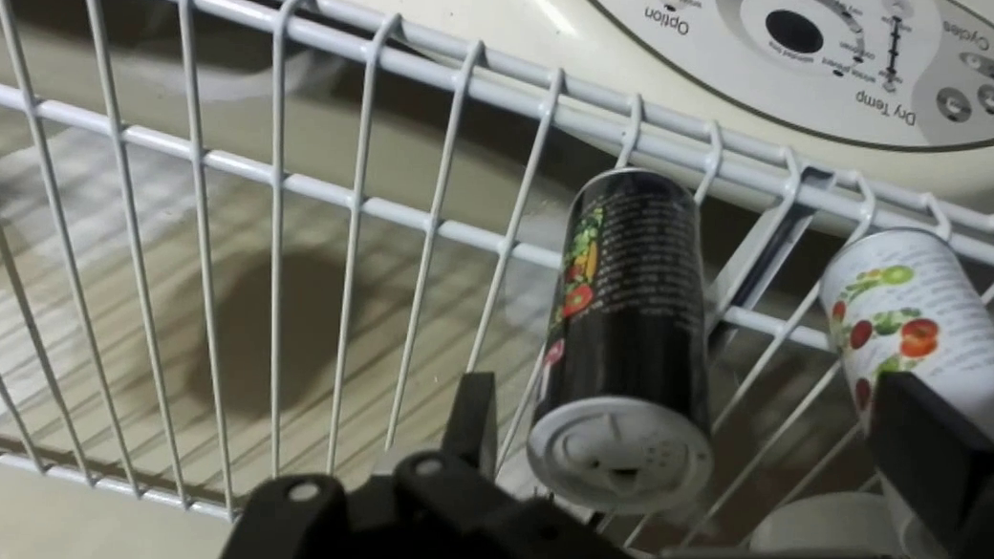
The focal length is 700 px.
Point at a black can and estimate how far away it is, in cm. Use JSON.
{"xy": [628, 321], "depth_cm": 15.7}
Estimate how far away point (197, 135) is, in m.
0.21
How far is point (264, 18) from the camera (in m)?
0.19
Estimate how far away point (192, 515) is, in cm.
40.2
